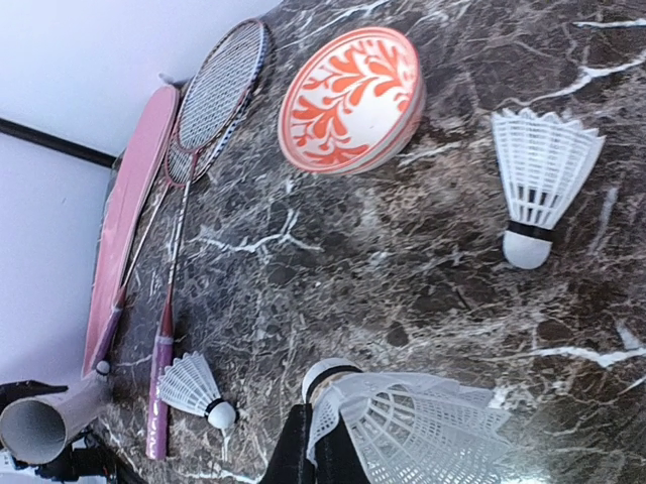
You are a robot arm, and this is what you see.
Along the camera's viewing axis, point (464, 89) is 216 mm out.
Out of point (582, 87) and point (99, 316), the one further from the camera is point (99, 316).
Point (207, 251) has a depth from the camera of 388 mm.
